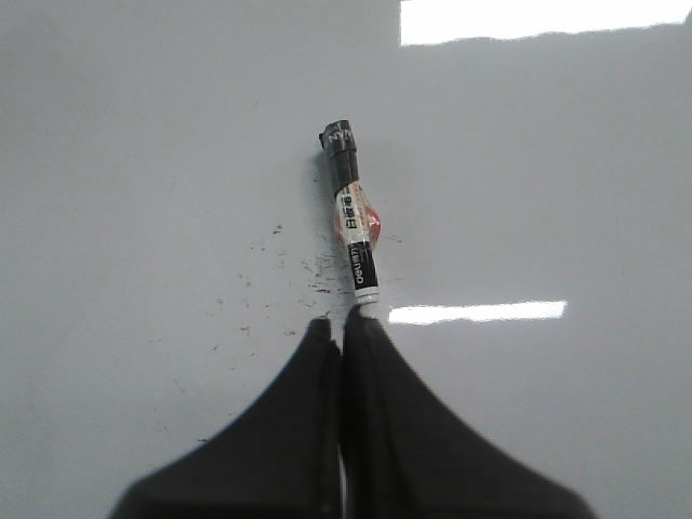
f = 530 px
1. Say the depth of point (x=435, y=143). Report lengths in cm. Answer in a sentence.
The camera sees point (x=435, y=143) at a depth of 36.0 cm.
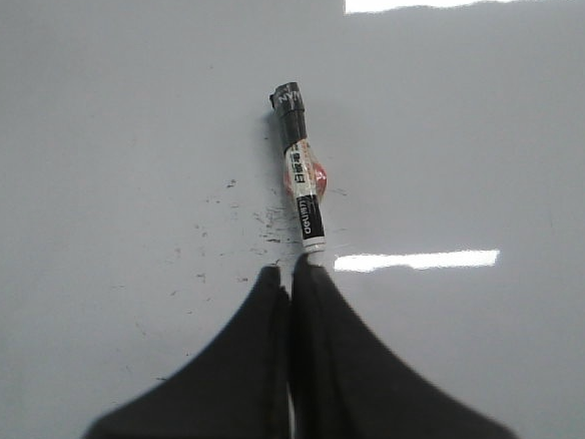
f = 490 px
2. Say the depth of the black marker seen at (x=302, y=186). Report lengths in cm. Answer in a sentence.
The camera sees the black marker seen at (x=302, y=186) at a depth of 31.7 cm.
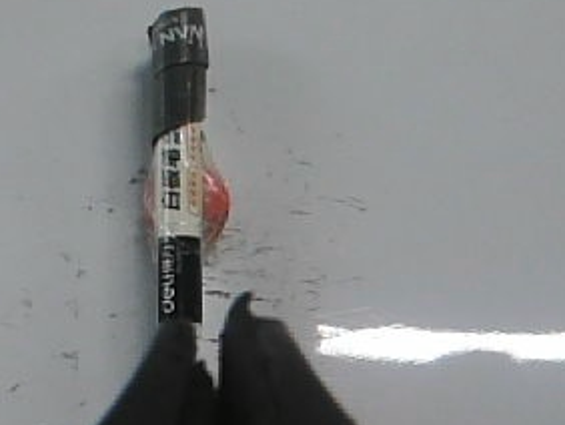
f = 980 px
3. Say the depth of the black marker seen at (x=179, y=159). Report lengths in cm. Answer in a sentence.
The camera sees the black marker seen at (x=179, y=159) at a depth of 27.0 cm.
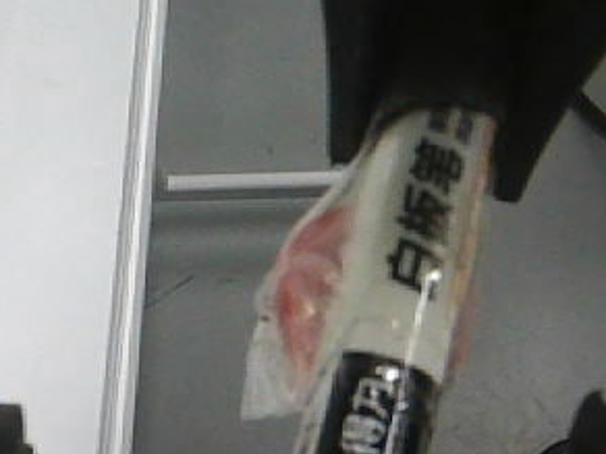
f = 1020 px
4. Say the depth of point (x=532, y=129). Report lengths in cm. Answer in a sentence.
The camera sees point (x=532, y=129) at a depth of 13.8 cm.
